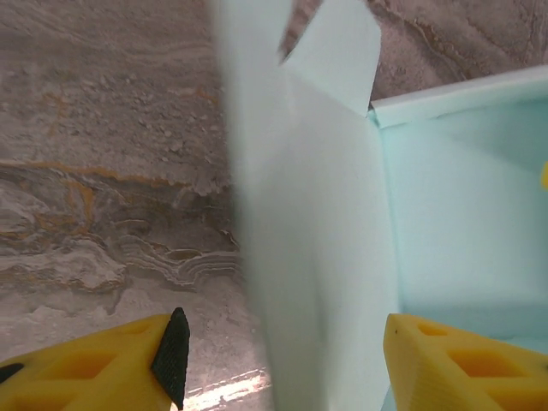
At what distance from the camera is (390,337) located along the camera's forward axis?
0.293ft

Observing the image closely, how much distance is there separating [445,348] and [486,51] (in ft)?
0.96

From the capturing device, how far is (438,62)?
0.25 metres

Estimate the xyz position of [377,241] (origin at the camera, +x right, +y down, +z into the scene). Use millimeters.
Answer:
(65, 23, 221)

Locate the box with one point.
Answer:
[325, 257]

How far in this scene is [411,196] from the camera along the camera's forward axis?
0.751ft

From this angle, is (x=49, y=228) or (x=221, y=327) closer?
(x=49, y=228)

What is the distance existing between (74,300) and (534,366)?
0.17m

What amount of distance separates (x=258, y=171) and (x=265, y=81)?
0.174 feet

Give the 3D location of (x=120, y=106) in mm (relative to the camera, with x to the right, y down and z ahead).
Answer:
(-77, -49, 163)

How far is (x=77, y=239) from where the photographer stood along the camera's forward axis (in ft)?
0.50

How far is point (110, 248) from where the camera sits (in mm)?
159

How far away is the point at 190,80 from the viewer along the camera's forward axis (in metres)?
0.18

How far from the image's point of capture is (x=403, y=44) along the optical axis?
0.24m

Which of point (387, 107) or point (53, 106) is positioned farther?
point (387, 107)

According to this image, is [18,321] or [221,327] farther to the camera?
[221,327]

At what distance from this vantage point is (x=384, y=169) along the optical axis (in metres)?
0.23

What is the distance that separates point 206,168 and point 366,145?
0.11m
